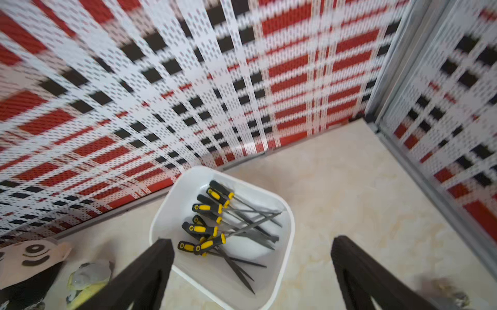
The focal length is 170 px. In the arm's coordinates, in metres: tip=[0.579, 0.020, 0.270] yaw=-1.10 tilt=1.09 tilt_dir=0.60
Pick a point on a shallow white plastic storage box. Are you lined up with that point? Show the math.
Shallow white plastic storage box: at (166, 212)
Going straight down, the gripper lands at: (286, 272)
Offset right in the picture: about -0.221 m
Offset up in the picture: about 0.093 m
Picture right, in the arm's axes = (cos(yaw), sin(yaw)) = (cos(-1.10), sin(-1.10)) = (0.454, -0.891)
Picture up, in the arm's axes = (-sin(yaw), cos(yaw)) = (0.891, 0.454)
Move = offset right * picture right + offset up * picture up = -0.221 * (0.454, -0.891) + 0.093 * (0.891, 0.454) = (-0.017, 0.239) m
Goal = tip + move = (0.579, 0.020) + (-0.017, 0.239) = (0.562, 0.259) m
Distance to move = sqrt((-0.017)^2 + 0.239^2) = 0.240 m
Lined up (within 0.02 m)? 0.240 >= 0.02, so no
